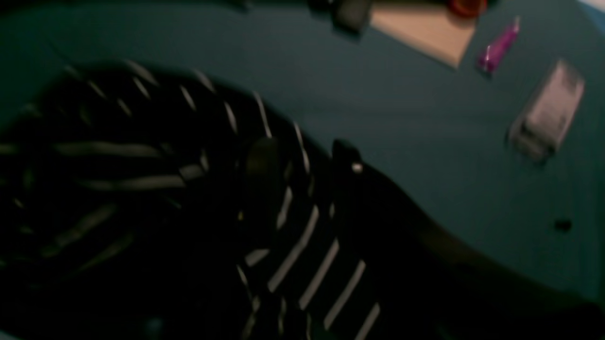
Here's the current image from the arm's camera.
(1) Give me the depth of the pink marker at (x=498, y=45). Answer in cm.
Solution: 33.2cm.
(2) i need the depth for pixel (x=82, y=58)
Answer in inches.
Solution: 10.4in.
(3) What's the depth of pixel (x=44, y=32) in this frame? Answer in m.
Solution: 0.268m.
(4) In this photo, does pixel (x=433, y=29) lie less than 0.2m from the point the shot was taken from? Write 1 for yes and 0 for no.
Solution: 0
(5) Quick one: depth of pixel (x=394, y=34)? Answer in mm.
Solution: 316mm.
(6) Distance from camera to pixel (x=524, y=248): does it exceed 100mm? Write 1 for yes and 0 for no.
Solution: 1
